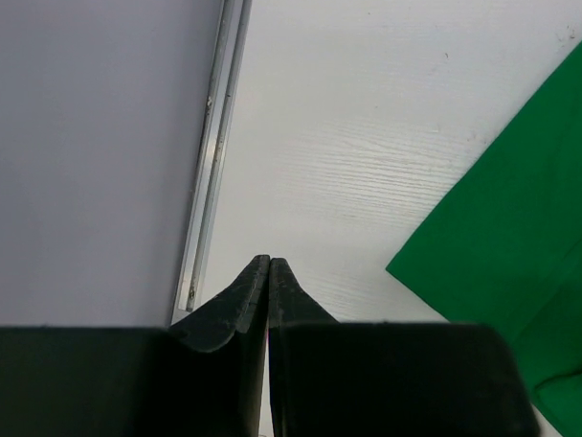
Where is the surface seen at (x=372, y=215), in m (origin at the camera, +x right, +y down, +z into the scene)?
(0.075, -0.003, 0.347)

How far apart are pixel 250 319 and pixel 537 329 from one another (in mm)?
319

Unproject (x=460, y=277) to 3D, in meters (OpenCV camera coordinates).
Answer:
(0.147, 0.051, 0.325)

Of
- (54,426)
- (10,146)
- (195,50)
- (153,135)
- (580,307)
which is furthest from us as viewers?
(195,50)

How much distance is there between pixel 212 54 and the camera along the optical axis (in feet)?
1.370

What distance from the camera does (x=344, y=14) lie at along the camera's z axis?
35.6 centimetres

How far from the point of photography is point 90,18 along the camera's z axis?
272mm

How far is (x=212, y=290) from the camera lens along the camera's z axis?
0.390 meters

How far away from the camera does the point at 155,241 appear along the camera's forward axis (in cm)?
39.8

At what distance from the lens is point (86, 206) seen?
0.985 ft

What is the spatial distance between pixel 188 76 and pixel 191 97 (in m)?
0.023

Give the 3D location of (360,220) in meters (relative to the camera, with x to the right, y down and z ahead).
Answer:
(0.065, 0.002, 0.350)

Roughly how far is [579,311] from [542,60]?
208mm

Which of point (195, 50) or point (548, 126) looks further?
point (195, 50)

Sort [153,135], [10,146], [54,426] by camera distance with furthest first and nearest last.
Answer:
[153,135]
[10,146]
[54,426]

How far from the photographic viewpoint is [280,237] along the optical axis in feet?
1.213

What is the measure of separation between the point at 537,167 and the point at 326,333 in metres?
0.345

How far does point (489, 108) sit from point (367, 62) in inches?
4.54

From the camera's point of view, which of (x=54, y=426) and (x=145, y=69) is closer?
(x=54, y=426)

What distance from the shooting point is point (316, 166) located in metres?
0.361

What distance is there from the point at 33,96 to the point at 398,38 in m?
0.299

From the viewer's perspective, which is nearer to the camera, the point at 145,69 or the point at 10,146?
the point at 10,146

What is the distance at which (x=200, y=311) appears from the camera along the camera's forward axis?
0.088 metres
